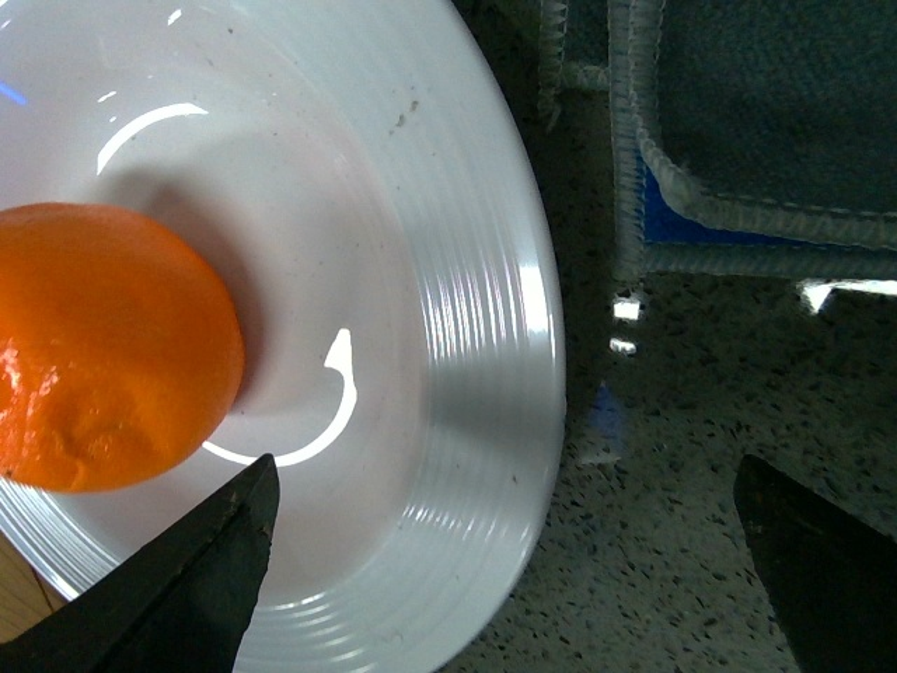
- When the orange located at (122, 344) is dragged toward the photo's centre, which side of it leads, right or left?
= right
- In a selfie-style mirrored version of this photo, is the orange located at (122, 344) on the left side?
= no
